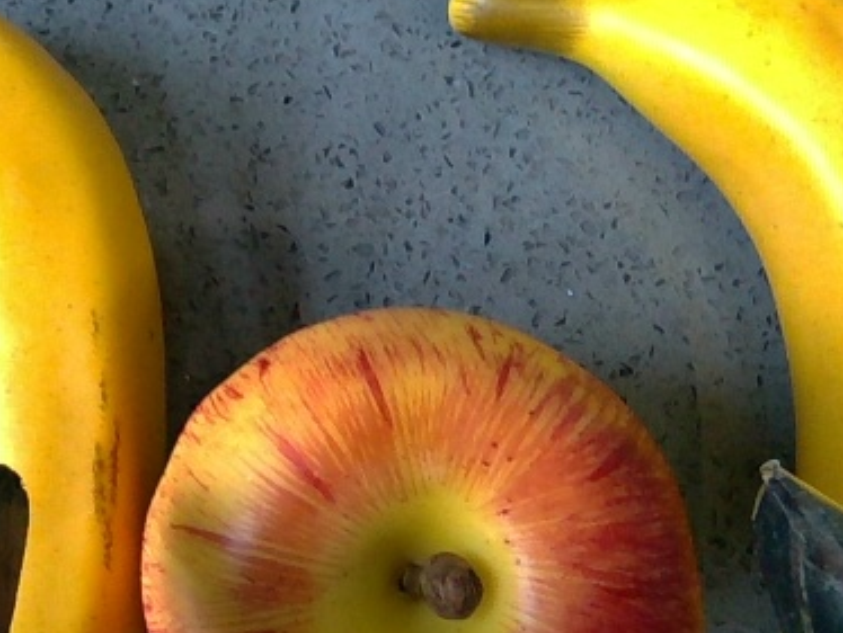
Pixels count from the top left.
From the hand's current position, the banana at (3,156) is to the left.
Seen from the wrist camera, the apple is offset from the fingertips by 0.6 cm to the right.
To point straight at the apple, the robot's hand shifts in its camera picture down.
